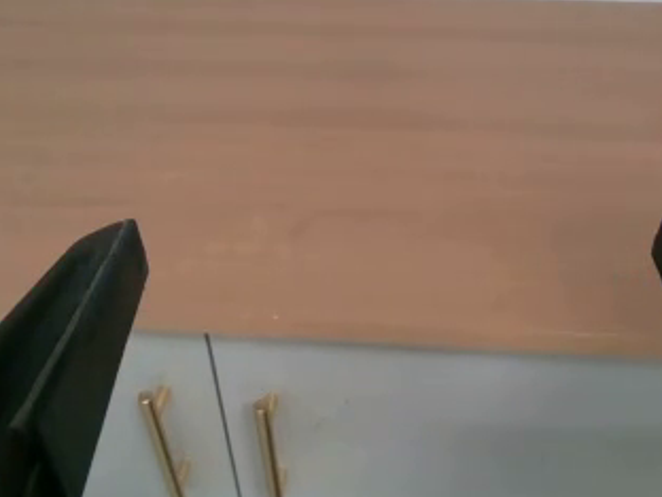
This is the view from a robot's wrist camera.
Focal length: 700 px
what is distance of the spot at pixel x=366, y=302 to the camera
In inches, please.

roughly 17 in

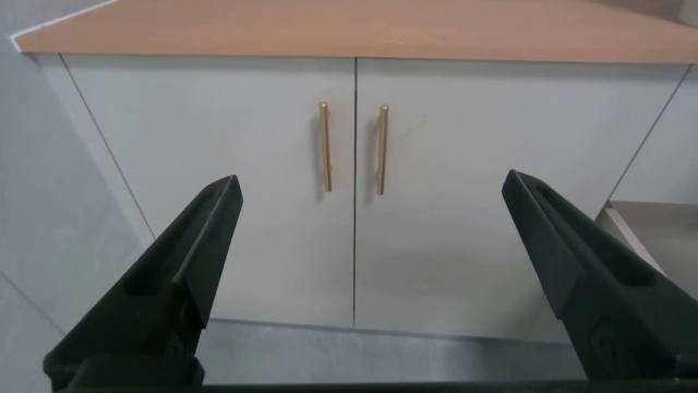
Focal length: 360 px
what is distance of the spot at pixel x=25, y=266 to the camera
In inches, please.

roughly 19 in

